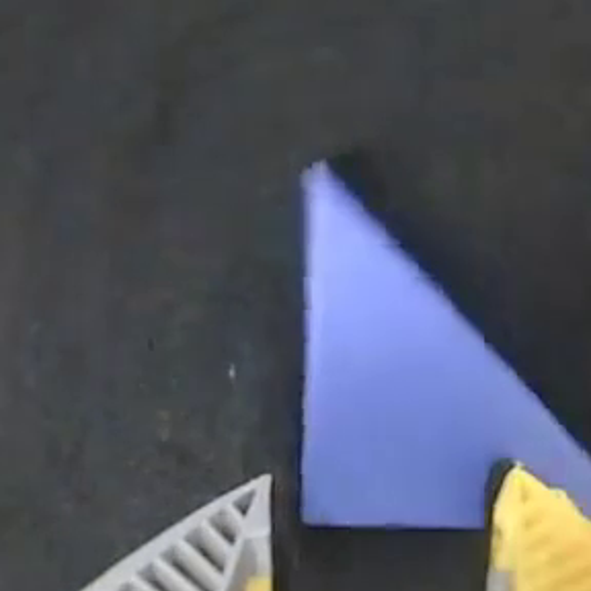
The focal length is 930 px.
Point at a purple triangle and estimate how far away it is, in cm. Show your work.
Pixel: (415, 407)
Endpoints: (302, 507), (483, 343)
Size in the image = √((483 - 302)² + (507 - 343)²) = 244 px
Real size ≈ 3.3 cm
Depth = focal length · real size / size in the image = 930 · 3.3 / 244 = 12.6 cm
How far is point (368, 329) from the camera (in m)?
0.12
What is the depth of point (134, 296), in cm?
12.5
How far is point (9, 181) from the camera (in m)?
0.12
